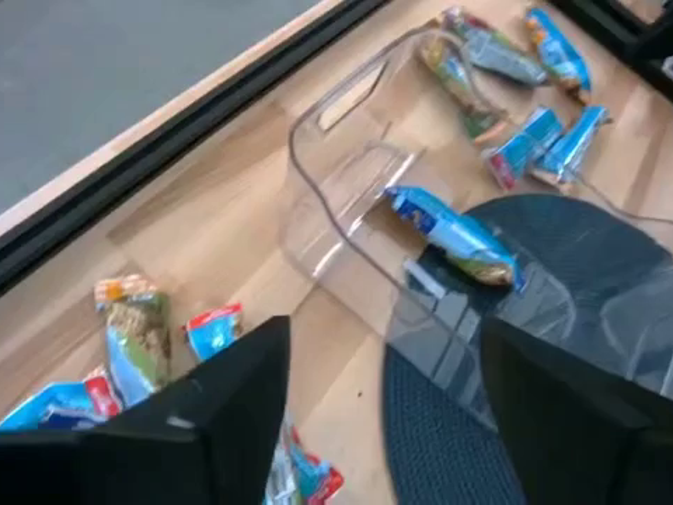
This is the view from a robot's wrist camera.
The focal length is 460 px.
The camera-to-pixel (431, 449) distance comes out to 294 millimeters.
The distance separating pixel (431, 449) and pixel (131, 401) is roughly 186 millimeters.
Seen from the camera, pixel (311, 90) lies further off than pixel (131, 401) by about 149 millimeters.
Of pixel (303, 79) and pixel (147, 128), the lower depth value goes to pixel (147, 128).
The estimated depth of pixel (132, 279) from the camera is 279 millimeters.
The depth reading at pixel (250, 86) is 353 millimeters.
